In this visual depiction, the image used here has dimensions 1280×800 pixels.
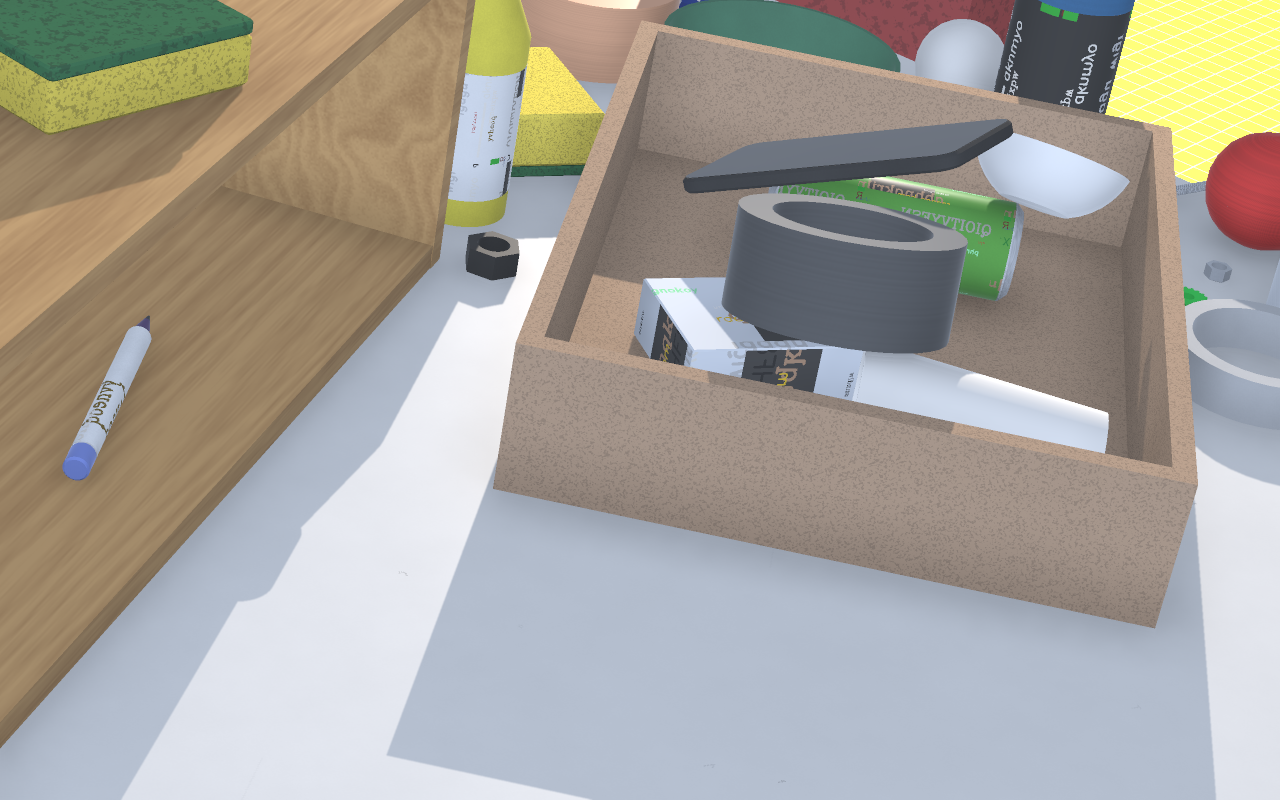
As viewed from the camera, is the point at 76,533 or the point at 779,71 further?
the point at 779,71

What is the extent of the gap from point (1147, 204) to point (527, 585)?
0.479 metres

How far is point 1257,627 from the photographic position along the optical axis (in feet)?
4.106

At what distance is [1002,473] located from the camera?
121.1 centimetres

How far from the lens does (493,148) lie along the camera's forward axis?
4.773 ft

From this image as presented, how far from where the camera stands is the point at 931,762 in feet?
3.683

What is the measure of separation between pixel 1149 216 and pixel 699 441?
1.206 ft

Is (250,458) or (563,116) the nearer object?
(250,458)

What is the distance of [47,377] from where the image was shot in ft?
4.092

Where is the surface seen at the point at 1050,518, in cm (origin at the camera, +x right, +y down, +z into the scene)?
(17.9, 5.2, 121.8)

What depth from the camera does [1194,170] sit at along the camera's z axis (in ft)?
11.164

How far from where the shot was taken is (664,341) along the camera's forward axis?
4.438ft

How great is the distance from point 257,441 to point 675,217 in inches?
14.22

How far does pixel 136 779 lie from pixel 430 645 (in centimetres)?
15.0

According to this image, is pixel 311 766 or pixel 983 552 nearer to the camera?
pixel 311 766

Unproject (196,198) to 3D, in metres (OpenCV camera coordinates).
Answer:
(-0.170, -0.077, 1.074)

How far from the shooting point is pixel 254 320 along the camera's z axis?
132.2 cm
